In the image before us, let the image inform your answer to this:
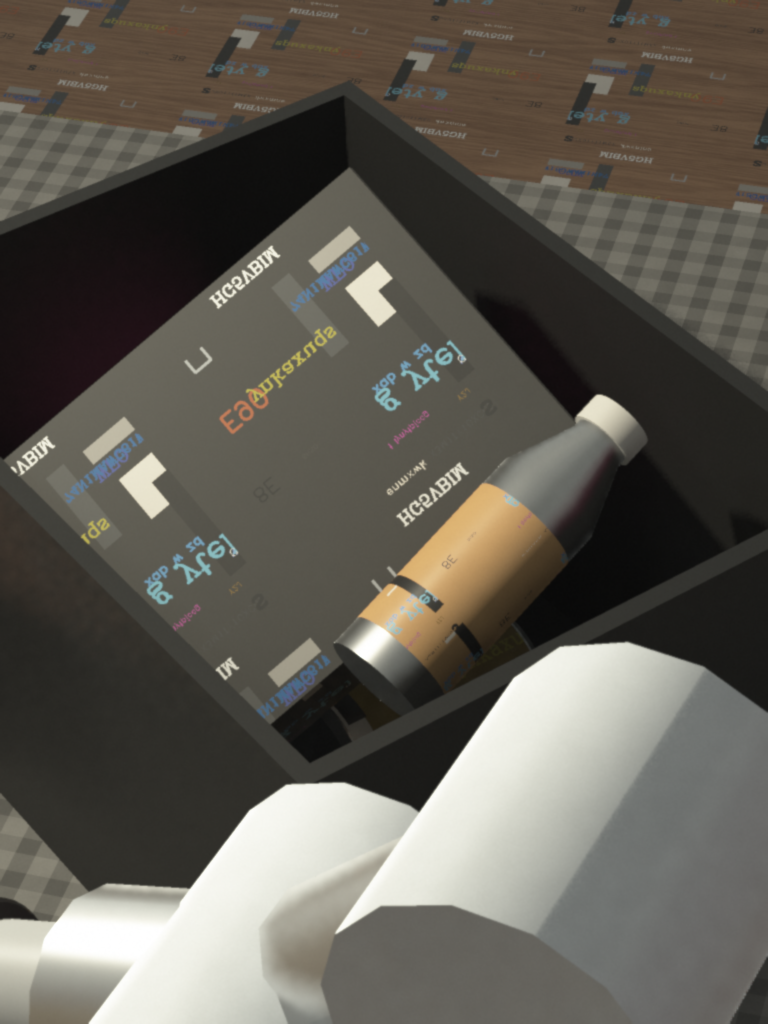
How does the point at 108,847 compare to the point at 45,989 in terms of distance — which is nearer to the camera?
the point at 45,989

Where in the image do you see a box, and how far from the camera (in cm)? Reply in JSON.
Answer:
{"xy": [291, 446], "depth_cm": 143.8}

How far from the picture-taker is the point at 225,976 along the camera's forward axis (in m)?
0.889

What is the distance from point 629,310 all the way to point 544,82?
1815 millimetres

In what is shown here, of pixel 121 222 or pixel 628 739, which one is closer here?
pixel 628 739

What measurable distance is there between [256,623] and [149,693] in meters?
0.107

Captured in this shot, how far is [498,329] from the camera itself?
61.83 inches

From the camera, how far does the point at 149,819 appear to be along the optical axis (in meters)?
1.389

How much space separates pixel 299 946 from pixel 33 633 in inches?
22.00

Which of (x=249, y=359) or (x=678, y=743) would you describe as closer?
(x=678, y=743)

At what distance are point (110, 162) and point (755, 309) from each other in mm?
410

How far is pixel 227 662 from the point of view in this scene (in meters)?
1.423

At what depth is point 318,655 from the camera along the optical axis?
1.419 meters

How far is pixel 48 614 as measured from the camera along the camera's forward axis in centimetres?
139.3

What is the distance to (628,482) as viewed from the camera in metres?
1.525

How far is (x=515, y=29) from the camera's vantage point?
332.5cm

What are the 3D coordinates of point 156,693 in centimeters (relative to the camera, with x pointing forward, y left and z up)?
(132.2, 9.3, -7.4)

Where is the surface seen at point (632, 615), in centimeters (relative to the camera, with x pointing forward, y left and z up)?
(130.3, -10.0, -4.2)
